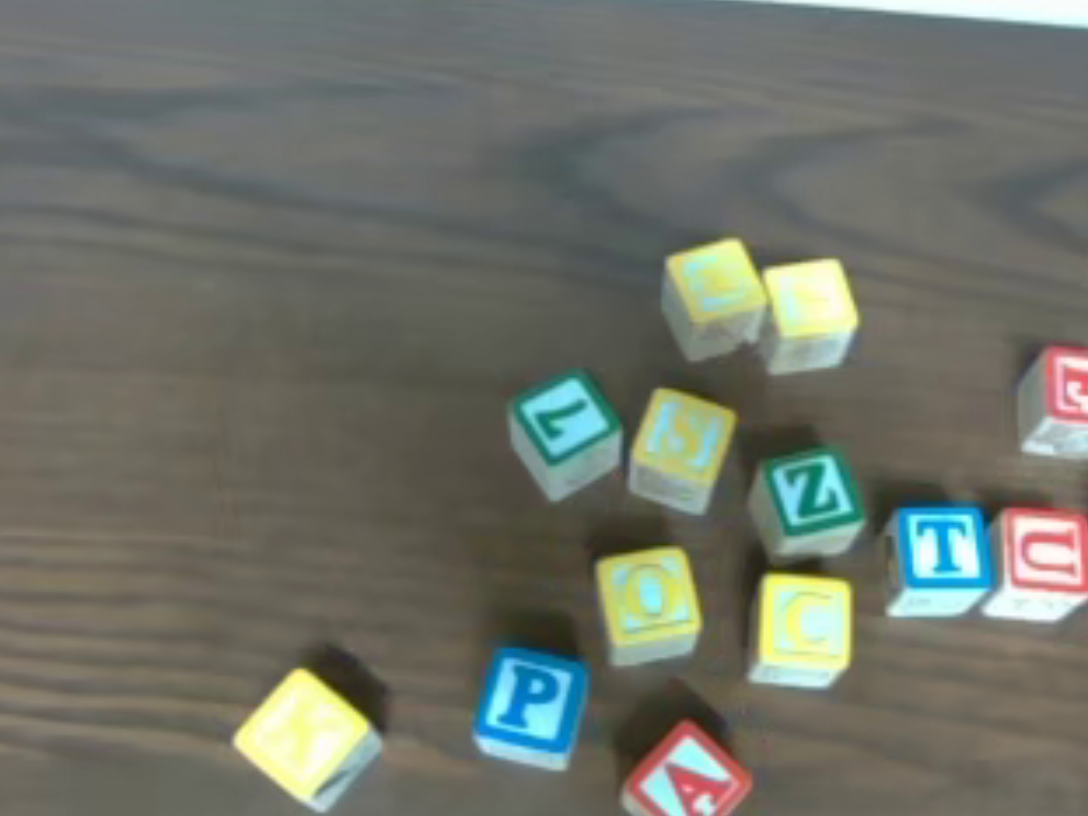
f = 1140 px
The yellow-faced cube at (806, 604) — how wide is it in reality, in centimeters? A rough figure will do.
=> 3
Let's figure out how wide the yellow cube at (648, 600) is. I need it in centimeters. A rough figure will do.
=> 3
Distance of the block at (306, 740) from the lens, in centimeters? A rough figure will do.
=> 35
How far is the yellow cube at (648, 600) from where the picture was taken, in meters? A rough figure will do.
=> 0.37
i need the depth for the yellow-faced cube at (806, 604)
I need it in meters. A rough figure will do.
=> 0.38
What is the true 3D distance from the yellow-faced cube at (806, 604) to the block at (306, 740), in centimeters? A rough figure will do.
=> 16
